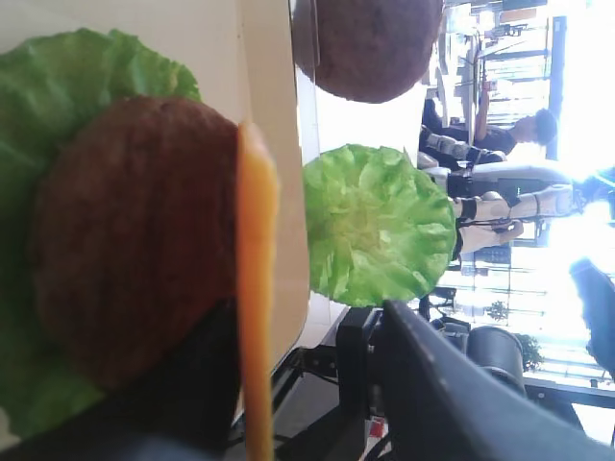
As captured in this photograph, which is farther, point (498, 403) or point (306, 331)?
point (306, 331)

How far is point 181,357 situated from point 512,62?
484.3 centimetres

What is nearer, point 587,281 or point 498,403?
point 498,403

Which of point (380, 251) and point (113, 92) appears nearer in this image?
point (113, 92)

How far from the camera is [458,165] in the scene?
5.405 ft

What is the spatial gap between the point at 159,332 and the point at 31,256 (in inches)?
1.58

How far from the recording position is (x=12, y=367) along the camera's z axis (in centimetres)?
11.1

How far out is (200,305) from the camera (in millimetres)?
151

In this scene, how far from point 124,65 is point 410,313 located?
107 mm

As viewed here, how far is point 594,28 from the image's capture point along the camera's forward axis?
4049 millimetres

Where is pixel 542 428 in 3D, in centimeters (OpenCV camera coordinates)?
(3.3, 3.0, 6.6)

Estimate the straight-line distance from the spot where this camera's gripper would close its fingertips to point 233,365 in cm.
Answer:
2.5

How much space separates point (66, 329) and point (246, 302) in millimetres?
52

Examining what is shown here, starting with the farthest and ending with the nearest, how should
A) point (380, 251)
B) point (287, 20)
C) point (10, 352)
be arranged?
point (380, 251) → point (287, 20) → point (10, 352)

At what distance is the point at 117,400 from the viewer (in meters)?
0.072

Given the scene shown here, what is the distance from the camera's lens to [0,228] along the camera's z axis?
0.107m

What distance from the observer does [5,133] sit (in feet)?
0.353

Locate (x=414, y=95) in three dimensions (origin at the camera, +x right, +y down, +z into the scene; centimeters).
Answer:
(23.2, -25.1, 103.4)

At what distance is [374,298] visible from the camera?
335 mm

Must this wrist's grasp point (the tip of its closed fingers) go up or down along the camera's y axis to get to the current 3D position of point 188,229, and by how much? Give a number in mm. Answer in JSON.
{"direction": "up", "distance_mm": 22}

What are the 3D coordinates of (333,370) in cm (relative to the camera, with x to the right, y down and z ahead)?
(2.7, 17.1, 50.6)

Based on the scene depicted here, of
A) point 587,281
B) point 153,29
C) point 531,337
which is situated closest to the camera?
point 153,29

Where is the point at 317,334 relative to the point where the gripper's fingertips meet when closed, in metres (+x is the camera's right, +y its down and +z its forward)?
(0.006, 0.071, 0.254)

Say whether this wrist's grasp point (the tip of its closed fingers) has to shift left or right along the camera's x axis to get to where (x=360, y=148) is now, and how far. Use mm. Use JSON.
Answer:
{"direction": "right", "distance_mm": 33}

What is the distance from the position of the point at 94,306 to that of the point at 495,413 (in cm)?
8.7

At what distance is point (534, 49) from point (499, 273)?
2.126m

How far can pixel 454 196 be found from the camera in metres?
1.395
